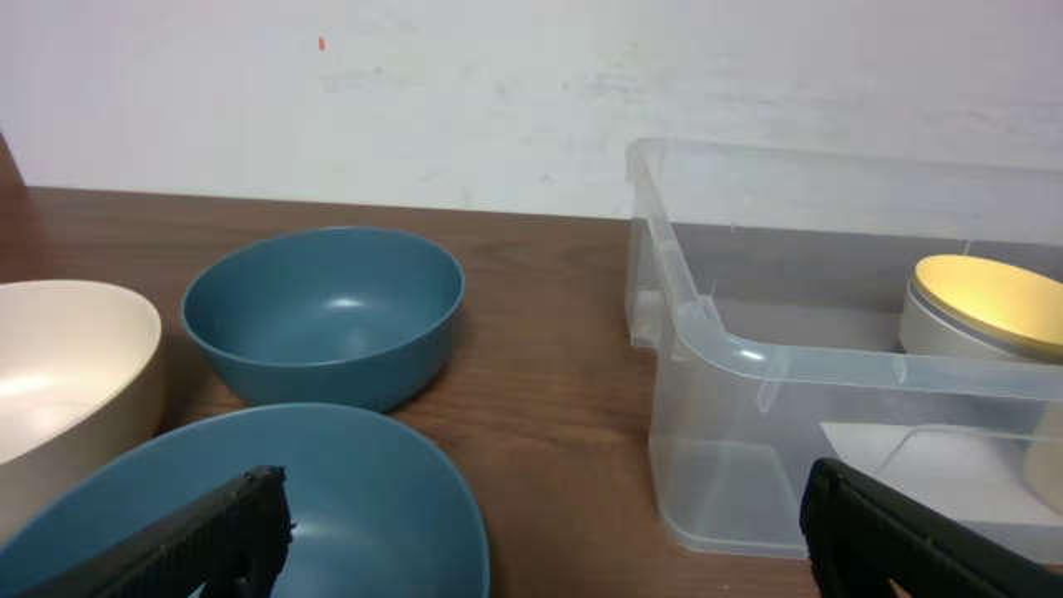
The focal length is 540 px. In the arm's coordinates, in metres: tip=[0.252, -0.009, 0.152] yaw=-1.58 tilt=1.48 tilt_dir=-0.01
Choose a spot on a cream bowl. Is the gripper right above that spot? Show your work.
Cream bowl: at (65, 382)
Where the gripper would land: below the picture
Gap right in the picture ≈ -0.279 m
Gap up in the picture ≈ 0.189 m
Picture right, in the arm's axes = (cos(yaw), sin(yaw)) = (cos(-1.58), sin(-1.58)) = (-0.009, -1.000)
Picture up, in the arm's axes = (-sin(yaw), cos(yaw)) = (1.000, -0.009)
Move = gap right × picture right + gap up × picture up = -0.279 × (-0.009, -1.000) + 0.189 × (1.000, -0.009) = (0.192, 0.277) m
Target = tip + move = (0.252, -0.009) + (0.192, 0.277) = (0.444, 0.268) m
Length of the move = √(0.192² + 0.277²) = 0.337 m
Lined up (within 0.02 m)? 0.337 ≥ 0.02, so no
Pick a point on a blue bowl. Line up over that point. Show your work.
Blue bowl: at (324, 316)
Where the gripper would land: below the picture
Gap right in the picture ≈ -0.147 m
Gap up in the picture ≈ 0.274 m
Picture right, in the arm's axes = (cos(yaw), sin(yaw)) = (cos(-1.58), sin(-1.58)) = (-0.009, -1.000)
Picture up, in the arm's axes = (-sin(yaw), cos(yaw)) = (1.000, -0.009)
Move = gap right × picture right + gap up × picture up = -0.147 × (-0.009, -1.000) + 0.274 × (1.000, -0.009) = (0.275, 0.145) m
Target = tip + move = (0.252, -0.009) + (0.275, 0.145) = (0.527, 0.136) m
Length of the move = √(0.275² + 0.145²) = 0.311 m
Lined up before moving (within 0.02 m)? 0.311 ≥ 0.02, so no
